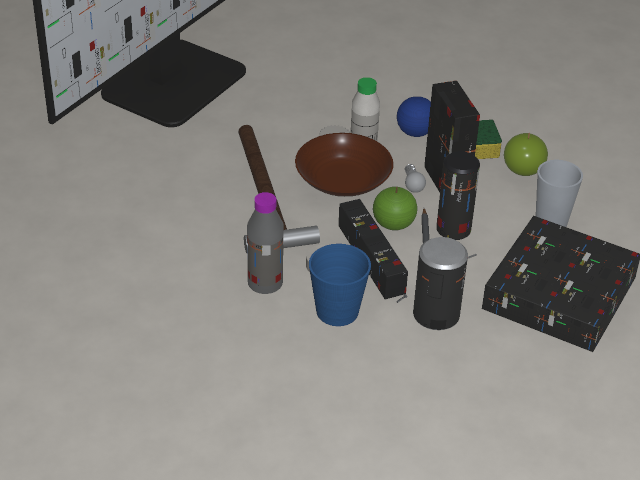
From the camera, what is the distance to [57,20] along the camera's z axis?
1961mm

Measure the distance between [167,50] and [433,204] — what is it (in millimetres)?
539

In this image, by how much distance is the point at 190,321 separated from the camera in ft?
6.131

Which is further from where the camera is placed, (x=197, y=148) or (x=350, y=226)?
(x=197, y=148)

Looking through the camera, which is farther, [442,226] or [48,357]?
[442,226]

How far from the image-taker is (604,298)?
73.10 inches

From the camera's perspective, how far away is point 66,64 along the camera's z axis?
2.019 metres

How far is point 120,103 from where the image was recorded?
224.2 cm

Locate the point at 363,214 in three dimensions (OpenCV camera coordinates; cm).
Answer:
(6.4, -3.8, 198.4)

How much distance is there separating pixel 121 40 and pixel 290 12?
0.469 m

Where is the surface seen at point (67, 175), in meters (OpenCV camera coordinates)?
(-0.397, -0.102, 2.108)

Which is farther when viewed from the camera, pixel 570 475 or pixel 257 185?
pixel 257 185

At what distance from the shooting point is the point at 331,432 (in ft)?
5.652

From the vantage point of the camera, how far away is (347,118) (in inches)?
88.34

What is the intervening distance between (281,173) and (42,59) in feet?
1.354

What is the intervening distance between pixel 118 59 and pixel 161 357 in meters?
0.556

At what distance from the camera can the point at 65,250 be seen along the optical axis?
1974 mm
